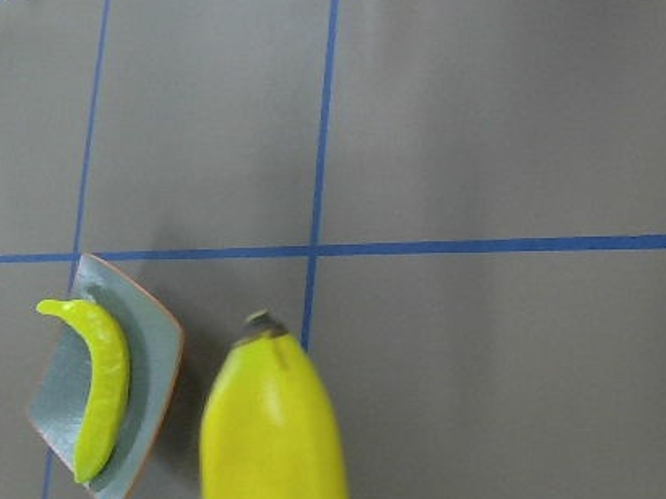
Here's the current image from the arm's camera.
[request] Point (616, 104) — depth? Tell me briefly.
[reply] Roughly 53.5 cm.
[request] Is point (571, 415) farther from the camera than point (166, 305), or is it the other way around? Tell me briefly.
[reply] Point (166, 305), by depth.
[request] Estimate how far from the lens point (616, 46) is. Tell me briefly.
[reply] Roughly 54.1 cm from the viewpoint.
